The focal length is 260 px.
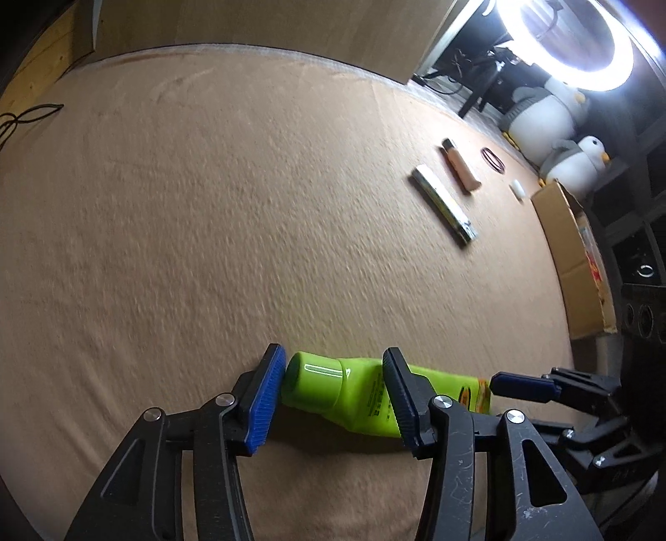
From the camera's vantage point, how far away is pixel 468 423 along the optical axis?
6.3 cm

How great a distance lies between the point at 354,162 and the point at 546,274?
0.29m

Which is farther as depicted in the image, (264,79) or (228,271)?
(264,79)

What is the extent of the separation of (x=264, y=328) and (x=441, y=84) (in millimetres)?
590

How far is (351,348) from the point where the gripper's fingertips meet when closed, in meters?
0.01

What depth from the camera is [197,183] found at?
5.55 inches

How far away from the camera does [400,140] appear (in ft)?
0.76

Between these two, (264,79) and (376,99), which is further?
(376,99)

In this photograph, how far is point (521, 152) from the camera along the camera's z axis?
42.9 centimetres

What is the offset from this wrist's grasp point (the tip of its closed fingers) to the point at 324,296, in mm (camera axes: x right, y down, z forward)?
(-5, -28, 15)

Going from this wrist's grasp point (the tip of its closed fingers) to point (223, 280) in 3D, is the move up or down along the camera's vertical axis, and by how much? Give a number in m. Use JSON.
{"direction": "up", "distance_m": 0.037}

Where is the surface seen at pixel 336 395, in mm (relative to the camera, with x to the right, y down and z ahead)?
(1, 49, 106)

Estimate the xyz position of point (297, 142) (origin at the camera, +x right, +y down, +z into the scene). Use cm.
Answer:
(-3.0, -11.2, 18.1)

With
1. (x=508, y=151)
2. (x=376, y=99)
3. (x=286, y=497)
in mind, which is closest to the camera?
(x=286, y=497)

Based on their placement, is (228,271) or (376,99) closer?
(228,271)

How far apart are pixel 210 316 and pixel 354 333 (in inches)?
3.11

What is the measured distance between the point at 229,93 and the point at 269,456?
0.946 ft

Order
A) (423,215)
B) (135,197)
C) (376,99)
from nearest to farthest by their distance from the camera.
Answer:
(135,197) → (423,215) → (376,99)

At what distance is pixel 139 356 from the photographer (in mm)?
99

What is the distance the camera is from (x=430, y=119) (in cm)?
28.2

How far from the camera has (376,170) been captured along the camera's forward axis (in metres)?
0.20

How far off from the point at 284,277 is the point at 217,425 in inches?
3.60

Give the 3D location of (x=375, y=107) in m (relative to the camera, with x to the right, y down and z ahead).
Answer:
(0.047, -0.203, 0.242)

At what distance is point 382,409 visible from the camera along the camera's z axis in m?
0.11

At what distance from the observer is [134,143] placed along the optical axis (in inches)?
5.18

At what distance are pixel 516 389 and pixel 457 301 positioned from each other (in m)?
0.08

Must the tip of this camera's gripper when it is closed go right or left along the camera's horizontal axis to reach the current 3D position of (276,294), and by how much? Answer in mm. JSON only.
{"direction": "left", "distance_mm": 31}
